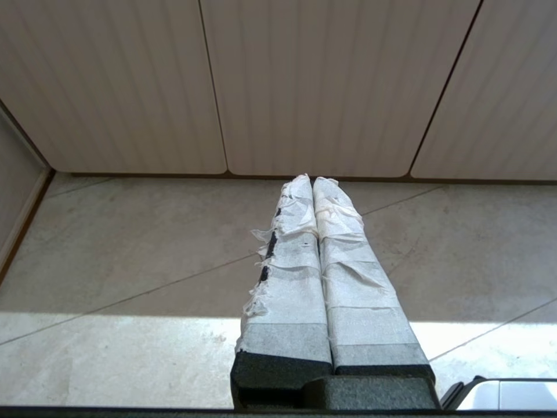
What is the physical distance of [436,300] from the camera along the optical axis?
0.785 m

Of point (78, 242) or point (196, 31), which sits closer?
point (196, 31)

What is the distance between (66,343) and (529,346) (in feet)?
2.972

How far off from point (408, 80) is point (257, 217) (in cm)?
44.7

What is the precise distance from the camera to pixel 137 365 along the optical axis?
0.708 m

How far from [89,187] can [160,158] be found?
23.6 centimetres

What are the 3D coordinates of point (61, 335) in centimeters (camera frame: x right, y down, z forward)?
(-42.8, 25.1, 74.0)

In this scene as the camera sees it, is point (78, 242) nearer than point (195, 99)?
No

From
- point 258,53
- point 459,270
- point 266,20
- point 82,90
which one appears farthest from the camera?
point 459,270

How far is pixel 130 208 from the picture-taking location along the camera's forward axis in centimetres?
93.1

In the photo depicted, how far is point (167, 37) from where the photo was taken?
2.066 feet

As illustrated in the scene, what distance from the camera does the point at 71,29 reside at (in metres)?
0.622

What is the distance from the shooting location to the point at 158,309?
0.776 metres

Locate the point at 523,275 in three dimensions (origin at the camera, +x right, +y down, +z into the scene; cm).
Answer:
(53.6, 14.6, 81.5)

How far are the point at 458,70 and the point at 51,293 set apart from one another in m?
0.915

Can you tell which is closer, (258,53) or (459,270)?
(258,53)

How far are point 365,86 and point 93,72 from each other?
50.0 cm

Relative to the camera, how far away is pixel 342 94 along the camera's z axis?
71.9cm

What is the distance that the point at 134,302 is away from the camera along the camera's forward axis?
0.783m

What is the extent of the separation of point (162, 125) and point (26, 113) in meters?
0.278

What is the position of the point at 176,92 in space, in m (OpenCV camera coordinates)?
(-0.194, -0.223, 0.722)

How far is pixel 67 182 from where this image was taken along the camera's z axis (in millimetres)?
979

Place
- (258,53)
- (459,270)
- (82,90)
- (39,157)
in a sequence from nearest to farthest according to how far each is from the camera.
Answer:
1. (258,53)
2. (82,90)
3. (459,270)
4. (39,157)
